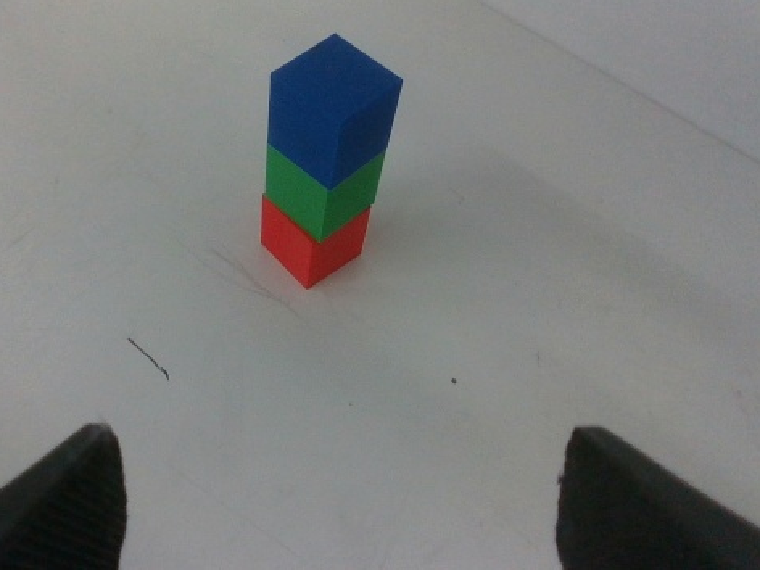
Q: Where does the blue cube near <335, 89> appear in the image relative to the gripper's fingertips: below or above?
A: Above
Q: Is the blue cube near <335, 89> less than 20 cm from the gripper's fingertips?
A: No
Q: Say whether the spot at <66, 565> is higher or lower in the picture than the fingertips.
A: Lower
